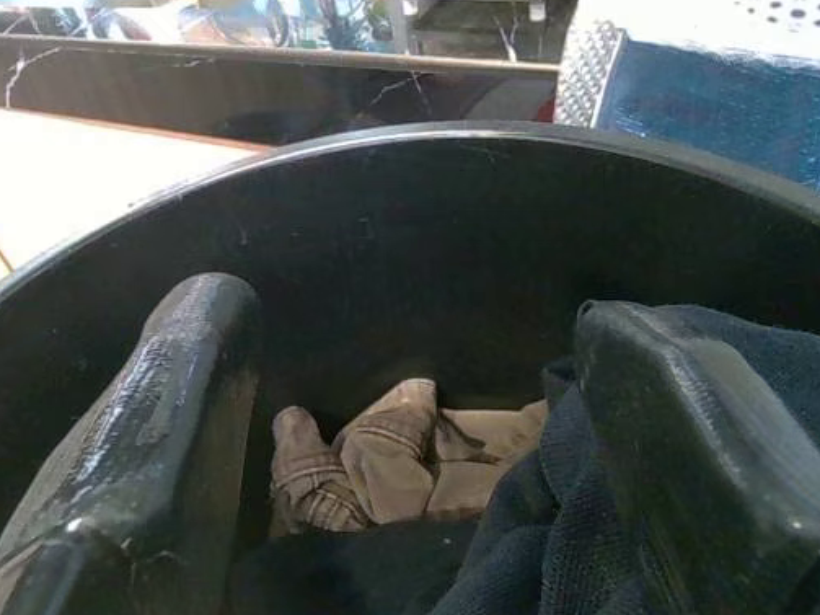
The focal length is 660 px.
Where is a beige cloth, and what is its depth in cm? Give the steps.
Position in the image: (411, 460)
Opposite edges: (401, 383), (417, 518)
Size in pixels = √((417 − 401)² + (518 − 383)²) = 136 px
Actual size ≈ 6.2 cm
Distance from the camera = focal length × actual size / size in pixels = 660 × 6.2 / 136 = 30.1 cm
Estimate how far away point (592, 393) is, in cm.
9.8
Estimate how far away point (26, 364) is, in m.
0.24
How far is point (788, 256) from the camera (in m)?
0.17
